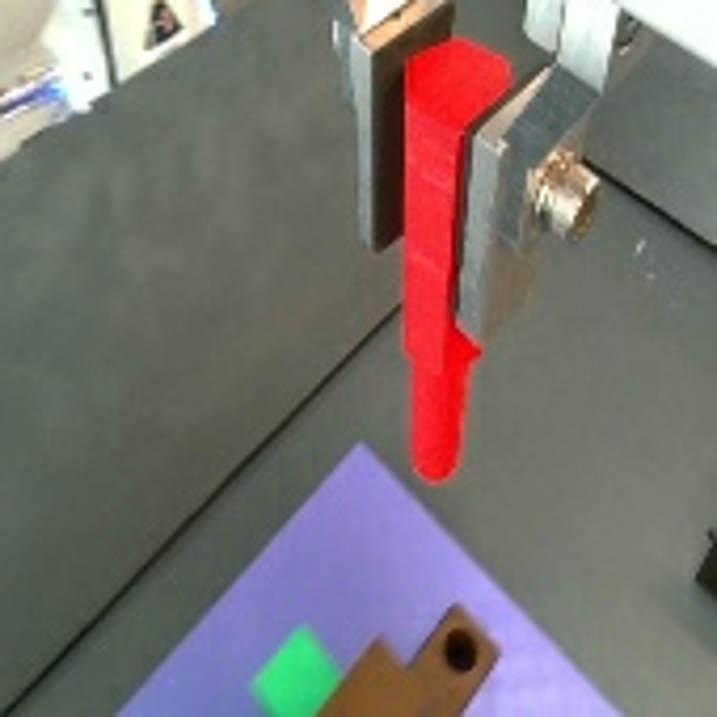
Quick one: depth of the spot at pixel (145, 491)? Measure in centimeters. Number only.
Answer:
45
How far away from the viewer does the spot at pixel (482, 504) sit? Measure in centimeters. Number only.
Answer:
46
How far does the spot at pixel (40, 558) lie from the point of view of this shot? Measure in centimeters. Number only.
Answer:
41
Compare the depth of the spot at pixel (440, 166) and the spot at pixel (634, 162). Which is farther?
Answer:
spot at pixel (634, 162)
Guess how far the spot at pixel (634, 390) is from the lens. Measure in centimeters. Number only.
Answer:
50
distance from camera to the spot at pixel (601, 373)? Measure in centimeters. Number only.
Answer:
51
